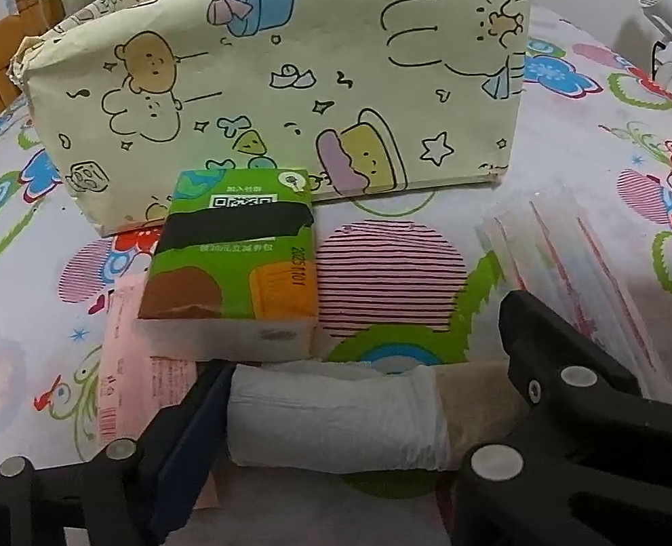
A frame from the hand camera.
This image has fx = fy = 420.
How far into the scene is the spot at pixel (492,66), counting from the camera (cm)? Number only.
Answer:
12.9
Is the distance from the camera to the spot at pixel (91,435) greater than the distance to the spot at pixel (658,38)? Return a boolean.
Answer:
False
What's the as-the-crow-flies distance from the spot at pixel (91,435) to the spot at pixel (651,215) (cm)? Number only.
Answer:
25.0
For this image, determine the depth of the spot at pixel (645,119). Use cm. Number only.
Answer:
21.2
